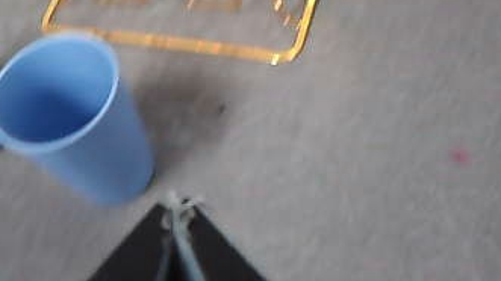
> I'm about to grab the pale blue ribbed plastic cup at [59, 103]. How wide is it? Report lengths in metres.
I'd put it at 0.079 metres.
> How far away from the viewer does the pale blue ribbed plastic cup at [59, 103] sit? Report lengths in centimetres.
Roughly 46.0 centimetres.
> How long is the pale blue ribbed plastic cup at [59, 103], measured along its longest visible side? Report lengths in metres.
0.111 metres or so.
